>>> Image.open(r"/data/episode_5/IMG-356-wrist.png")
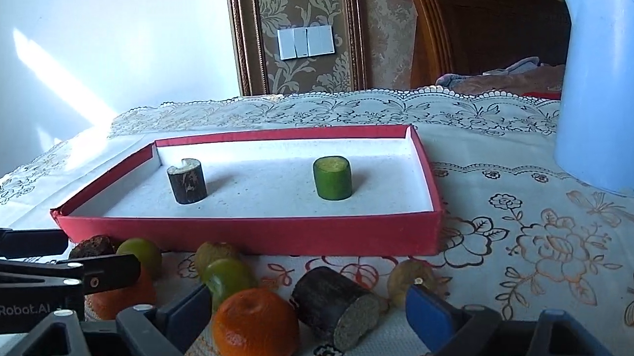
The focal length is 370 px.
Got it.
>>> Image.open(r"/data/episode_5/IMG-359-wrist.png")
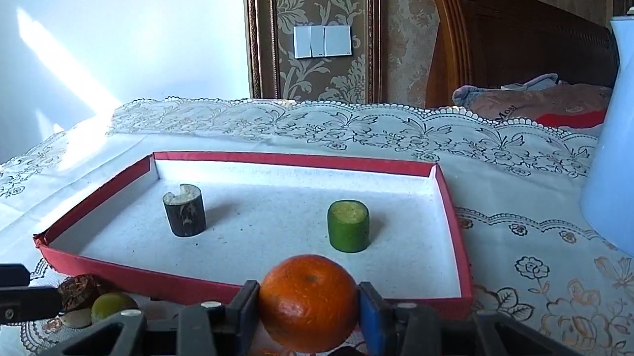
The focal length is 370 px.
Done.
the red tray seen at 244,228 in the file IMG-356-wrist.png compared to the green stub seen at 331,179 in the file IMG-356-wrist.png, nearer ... The red tray.
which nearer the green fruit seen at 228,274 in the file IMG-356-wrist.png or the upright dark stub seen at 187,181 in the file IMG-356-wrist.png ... The green fruit.
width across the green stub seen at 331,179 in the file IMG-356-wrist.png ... 1.2 inches.
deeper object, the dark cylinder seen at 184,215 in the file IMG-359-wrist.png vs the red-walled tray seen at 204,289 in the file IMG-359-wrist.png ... The dark cylinder.
